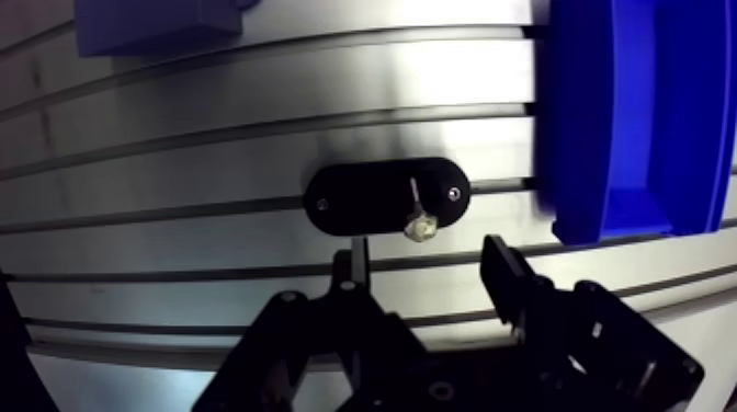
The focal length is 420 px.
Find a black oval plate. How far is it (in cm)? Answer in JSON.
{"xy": [362, 199], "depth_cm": 25.7}
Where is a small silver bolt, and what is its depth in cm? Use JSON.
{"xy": [417, 214], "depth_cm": 22.0}
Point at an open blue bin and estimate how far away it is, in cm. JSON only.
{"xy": [625, 119], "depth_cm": 24.1}
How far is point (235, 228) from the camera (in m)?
0.28
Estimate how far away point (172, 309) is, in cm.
30.6
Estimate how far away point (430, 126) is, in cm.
25.4
